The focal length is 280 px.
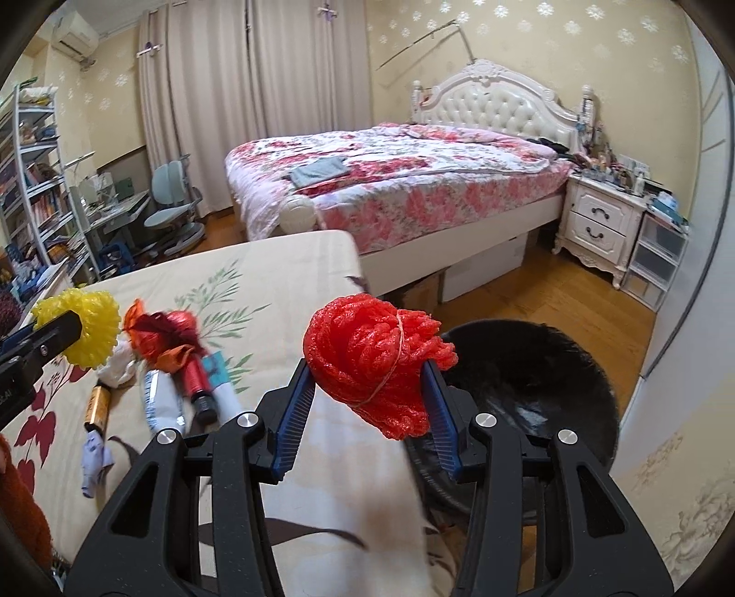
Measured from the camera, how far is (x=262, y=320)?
11.39 inches

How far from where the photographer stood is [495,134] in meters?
1.49

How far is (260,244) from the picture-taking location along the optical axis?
1.469 ft

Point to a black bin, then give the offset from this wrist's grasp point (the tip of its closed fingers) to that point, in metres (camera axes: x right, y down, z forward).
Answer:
[551, 367], offset (0.260, 0.065, 0.207)

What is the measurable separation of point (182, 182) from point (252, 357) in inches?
97.64

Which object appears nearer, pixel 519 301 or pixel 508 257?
pixel 519 301

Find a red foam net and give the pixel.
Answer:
[372, 362]

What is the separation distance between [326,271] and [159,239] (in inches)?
109.11

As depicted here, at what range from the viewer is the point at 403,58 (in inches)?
92.13

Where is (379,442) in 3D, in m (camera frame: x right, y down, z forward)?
(0.007, 0.105, 0.185)

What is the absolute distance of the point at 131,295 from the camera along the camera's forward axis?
1.183ft

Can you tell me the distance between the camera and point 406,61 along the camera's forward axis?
92.47 inches

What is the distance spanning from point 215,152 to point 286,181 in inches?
87.51

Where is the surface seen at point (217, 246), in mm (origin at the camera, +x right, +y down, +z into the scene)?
(-1228, -407, 2047)

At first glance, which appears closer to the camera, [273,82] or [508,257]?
[508,257]

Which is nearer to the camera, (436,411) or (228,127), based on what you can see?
(436,411)

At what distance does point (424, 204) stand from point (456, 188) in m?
0.15

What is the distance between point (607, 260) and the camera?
1.25 m

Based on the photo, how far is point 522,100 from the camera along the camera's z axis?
154.6 centimetres
